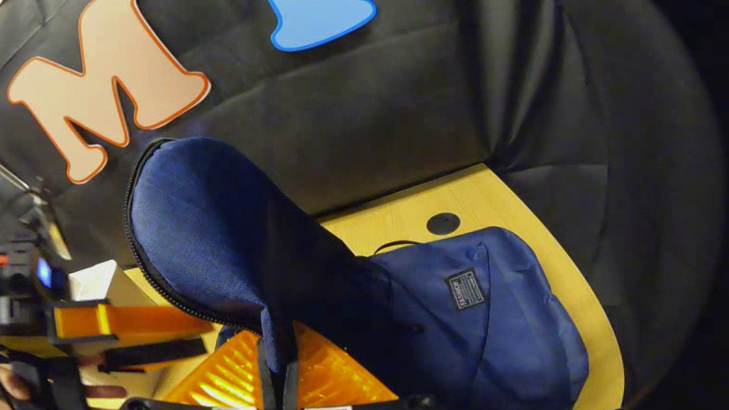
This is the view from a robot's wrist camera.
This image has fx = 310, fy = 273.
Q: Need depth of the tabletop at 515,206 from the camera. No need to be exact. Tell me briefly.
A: 45cm or so.
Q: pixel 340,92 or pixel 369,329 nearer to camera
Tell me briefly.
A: The nearer one is pixel 369,329.
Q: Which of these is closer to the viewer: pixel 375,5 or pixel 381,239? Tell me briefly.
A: Pixel 375,5 sits closer.
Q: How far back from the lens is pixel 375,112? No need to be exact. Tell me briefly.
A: Somewhere near 44cm.
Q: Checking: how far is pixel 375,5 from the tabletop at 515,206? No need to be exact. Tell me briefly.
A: 40cm or so.
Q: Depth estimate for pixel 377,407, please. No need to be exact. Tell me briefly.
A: Pixel 377,407 sits about 7cm away.
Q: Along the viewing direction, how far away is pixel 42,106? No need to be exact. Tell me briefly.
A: Somewhere near 26cm.
